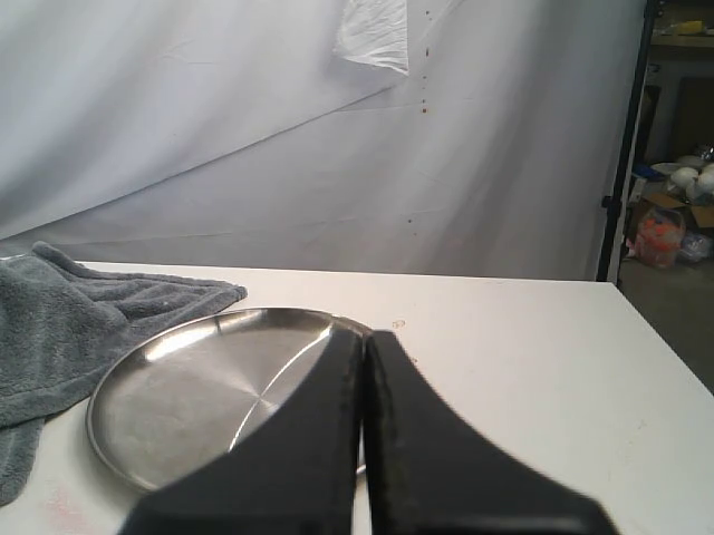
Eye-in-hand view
1. Does the TCP fall short of the towel @ 78,336 after 700 millimeters along its heading?
[A] No
[B] Yes
[A] No
2. What's the fingertip-to-target distance if the target is the plate @ 191,390?
[A] 2036 millimeters
[B] 392 millimeters
[C] 1176 millimeters
[D] 679 millimeters
[B] 392 millimeters
3. Is the towel @ 78,336 to the gripper's left or to its right?
[A] right
[B] left
[B] left
